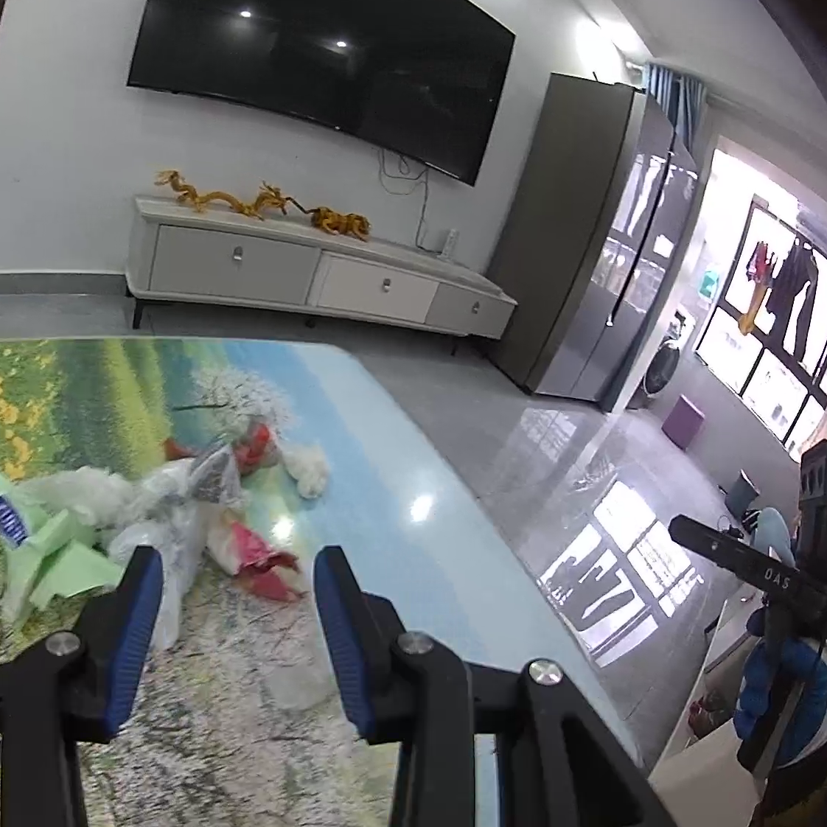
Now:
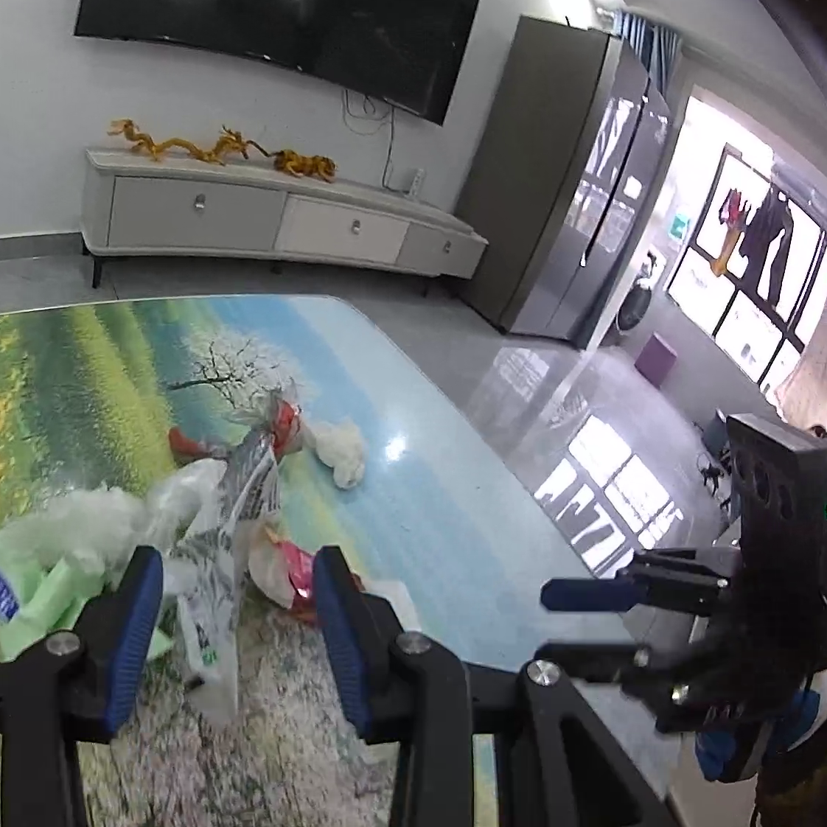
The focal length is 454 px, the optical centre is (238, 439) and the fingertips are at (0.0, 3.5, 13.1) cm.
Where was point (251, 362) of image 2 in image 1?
[247, 394]
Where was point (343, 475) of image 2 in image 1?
[304, 486]
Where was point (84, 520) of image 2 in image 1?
[86, 486]
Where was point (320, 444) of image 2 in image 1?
[288, 460]
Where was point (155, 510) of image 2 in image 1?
[141, 490]
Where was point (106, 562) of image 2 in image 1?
[98, 519]
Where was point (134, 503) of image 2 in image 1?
[125, 484]
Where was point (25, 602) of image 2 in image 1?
[32, 533]
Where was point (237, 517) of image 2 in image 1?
[194, 494]
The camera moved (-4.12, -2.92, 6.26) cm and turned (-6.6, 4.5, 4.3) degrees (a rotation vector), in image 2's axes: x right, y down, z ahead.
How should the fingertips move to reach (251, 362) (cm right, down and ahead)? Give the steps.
Match in image 1: (247, 394)
Lens distortion: small
With the camera's turn undone = (247, 394) rotated by (6.6, -4.5, -4.3) degrees = (206, 341)
Shift in x = 206 - 251 = -45 px
Pixels from centre = 206 - 238 = -32 px
Depth = (focal length * move right - pixels from centre * move ahead) / shift = (454 * (-4.12) - (-32) * 6.26) / (-45) = (-1870.48 - (-200.32)) / (-45) = -1670.16 / (-45) = 37.1 cm
Right of the camera = (x - centre x) * depth / focal length = (251 - 238) * 37.1 / 454 = 1.1 cm
Down from the camera = (y - centre y) * depth / focal length = (362 - 439) * 37.1 / 454 = -6.3 cm
From the fingertips = (right, down, depth) - fingertips = (1.1, -6.3, 37.1) - (0.0, 3.5, 13.1) = (1.1, -9.8, 24.0) cm
Is that point where the fingertips would close? no
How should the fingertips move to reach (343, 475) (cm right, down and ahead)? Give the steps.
Match in image 1: (304, 486)
Lens distortion: small
With the camera's turn undone = (304, 486) rotated by (6.6, -4.5, -4.3) degrees = (269, 430)
Shift in x = 269 - 343 = -74 px
Pixels from centre = 269 - 238 = 31 px
Depth = (focal length * move right - pixels from centre * move ahead) / shift = (454 * (-4.12) - 31 * 6.26) / (-74) = (-1870.48 - 194.06) / (-74) = -2064.54 / (-74) = 27.9 cm
Right of the camera = (x - centre x) * depth / focal length = (343 - 238) * 27.9 / 454 = 6.5 cm
Down from the camera = (y - centre y) * depth / focal length = (475 - 439) * 27.9 / 454 = 2.2 cm
From the fingertips = (right, down, depth) - fingertips = (6.5, 2.2, 27.9) - (0.0, 3.5, 13.1) = (6.5, -1.3, 14.8) cm
Is that point where the fingertips would close? no
